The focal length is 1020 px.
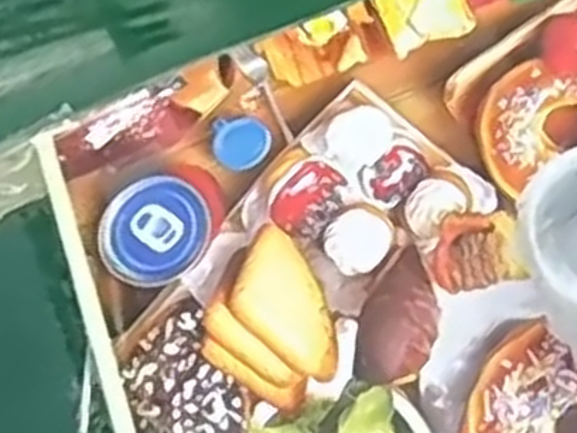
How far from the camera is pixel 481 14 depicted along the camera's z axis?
1.849 ft

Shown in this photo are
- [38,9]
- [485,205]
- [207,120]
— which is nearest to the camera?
[485,205]

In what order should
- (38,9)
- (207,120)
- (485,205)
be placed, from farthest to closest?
(38,9)
(207,120)
(485,205)

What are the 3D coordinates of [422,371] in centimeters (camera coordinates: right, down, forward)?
(6.6, 7.6, 49.9)

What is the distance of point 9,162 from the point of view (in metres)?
0.60

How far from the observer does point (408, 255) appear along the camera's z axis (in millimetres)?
522

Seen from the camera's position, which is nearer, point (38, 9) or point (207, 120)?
point (207, 120)

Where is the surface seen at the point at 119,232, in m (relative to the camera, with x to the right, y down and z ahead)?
(-0.085, 0.008, 0.568)

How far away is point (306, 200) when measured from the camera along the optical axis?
0.54 metres

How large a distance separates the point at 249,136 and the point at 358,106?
0.06 m

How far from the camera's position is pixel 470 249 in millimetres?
516

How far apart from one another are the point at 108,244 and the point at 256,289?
3.40 inches

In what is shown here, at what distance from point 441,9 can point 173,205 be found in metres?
0.18

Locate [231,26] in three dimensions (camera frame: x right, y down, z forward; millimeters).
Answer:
(-44, -156, 852)

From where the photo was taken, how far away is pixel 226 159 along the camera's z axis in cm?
56.4

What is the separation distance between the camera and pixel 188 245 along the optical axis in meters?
0.56

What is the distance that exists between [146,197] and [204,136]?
0.04m

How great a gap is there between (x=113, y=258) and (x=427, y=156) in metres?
0.17

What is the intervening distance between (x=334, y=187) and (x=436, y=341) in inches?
3.94

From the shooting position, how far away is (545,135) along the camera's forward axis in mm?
527

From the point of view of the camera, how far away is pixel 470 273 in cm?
51.1

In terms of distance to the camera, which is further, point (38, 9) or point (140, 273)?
point (38, 9)
